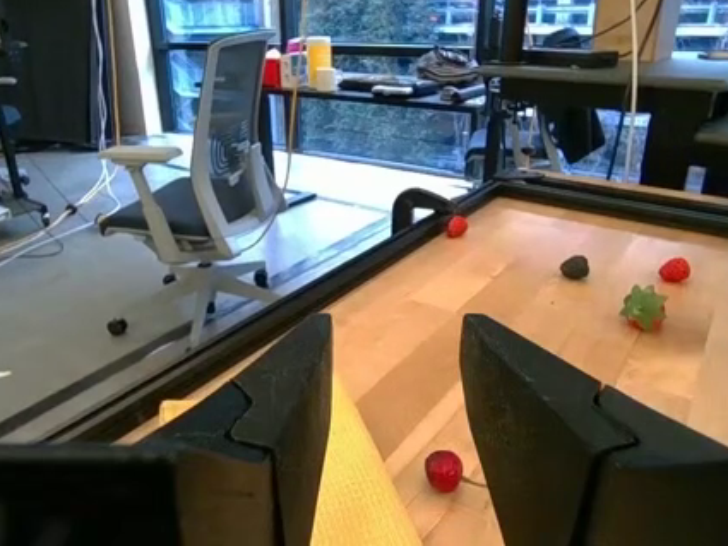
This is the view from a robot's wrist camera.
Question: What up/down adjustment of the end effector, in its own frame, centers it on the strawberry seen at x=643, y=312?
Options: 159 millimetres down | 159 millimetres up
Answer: 159 millimetres down

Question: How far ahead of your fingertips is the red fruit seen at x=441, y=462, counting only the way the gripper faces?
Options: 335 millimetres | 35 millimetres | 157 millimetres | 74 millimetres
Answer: 157 millimetres

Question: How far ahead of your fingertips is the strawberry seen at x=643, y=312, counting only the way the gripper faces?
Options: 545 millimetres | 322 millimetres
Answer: 322 millimetres

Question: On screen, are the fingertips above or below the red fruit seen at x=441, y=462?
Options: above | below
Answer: above

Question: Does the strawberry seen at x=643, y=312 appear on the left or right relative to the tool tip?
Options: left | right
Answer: right

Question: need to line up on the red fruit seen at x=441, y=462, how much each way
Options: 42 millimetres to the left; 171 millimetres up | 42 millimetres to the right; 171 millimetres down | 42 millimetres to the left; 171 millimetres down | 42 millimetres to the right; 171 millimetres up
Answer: 42 millimetres to the right; 171 millimetres down

